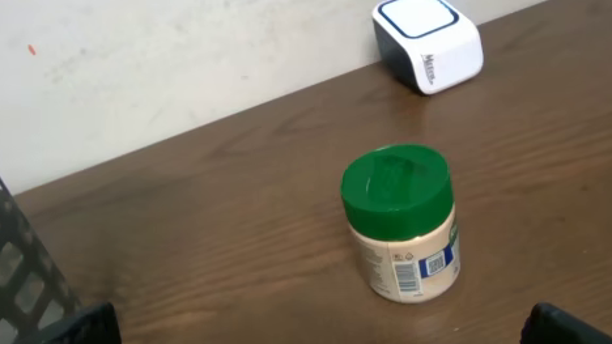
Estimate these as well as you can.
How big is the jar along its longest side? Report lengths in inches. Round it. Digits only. 4
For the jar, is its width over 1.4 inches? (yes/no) Yes
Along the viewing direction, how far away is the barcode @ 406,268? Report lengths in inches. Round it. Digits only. 10
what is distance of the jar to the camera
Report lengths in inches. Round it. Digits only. 10
